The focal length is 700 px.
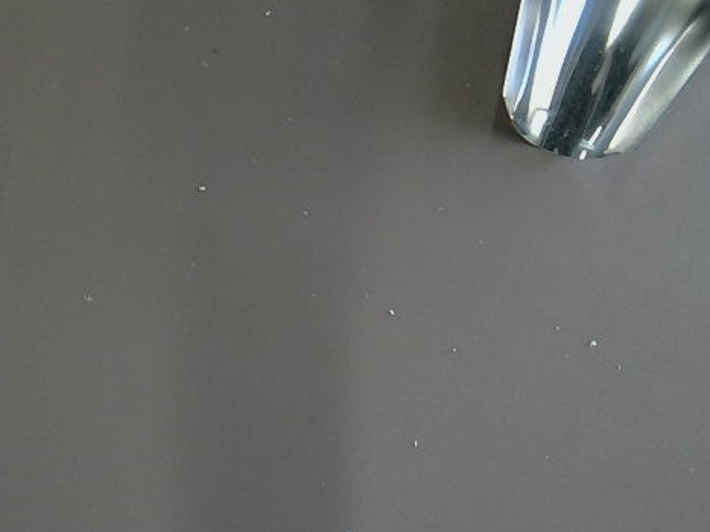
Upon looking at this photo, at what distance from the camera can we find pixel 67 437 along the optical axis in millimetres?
382

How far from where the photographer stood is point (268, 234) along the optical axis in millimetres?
366

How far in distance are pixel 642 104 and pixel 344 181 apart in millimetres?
147

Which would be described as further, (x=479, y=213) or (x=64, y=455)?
(x=64, y=455)

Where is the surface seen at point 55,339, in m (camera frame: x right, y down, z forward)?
(-0.161, 0.040, 0.379)

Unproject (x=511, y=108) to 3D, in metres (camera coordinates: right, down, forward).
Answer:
(0.075, -0.076, 0.336)

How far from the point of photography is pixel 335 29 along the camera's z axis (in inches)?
14.01

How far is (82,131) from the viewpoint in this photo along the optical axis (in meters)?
0.37

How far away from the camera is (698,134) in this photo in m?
0.35

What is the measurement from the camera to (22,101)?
37.1cm

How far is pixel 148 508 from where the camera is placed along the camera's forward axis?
38.2cm

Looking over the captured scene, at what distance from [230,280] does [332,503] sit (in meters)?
0.13

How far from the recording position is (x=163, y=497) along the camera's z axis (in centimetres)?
38.1

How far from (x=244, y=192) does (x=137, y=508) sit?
18.0cm

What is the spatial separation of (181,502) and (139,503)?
0.02m

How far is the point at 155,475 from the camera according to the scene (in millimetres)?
380

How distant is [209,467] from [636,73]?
0.29 m

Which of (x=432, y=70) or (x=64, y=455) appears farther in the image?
(x=64, y=455)

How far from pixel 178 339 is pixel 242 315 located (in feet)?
0.12

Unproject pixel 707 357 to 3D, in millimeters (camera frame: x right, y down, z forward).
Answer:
(176, 46, 353)

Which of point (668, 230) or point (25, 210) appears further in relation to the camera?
point (25, 210)
